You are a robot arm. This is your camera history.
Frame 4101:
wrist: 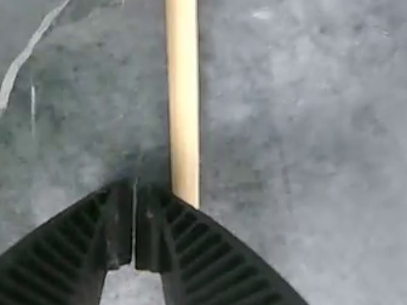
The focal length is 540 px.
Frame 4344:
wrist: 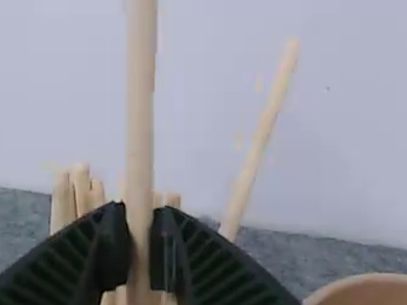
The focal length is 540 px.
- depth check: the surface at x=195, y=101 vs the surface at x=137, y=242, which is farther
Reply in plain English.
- The surface at x=195, y=101, it's more distant.
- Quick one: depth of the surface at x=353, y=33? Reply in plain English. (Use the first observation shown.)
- It's roughly 4.2 inches from the lens.
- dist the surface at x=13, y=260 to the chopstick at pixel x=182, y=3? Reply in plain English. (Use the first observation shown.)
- Somewhere around 2.2 inches.
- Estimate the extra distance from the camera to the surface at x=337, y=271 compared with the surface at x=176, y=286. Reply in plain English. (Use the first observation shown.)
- My estimate is 1.4 inches.
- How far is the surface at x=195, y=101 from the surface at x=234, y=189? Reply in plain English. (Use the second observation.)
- Around 3.4 inches, point to point.
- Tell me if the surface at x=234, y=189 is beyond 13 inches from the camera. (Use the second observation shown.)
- yes
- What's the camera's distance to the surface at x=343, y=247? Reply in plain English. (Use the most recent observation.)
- Maybe 17.6 inches.
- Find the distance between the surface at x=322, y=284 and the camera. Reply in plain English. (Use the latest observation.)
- The camera is 16.1 inches from the surface at x=322, y=284.
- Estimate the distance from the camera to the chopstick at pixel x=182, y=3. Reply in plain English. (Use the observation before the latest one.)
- 3.9 inches or so.
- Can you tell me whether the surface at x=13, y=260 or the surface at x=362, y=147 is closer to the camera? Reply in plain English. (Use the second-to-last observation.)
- The nearer one is the surface at x=13, y=260.
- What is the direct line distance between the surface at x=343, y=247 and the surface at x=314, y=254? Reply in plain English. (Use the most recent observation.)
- Around 1.1 inches, point to point.
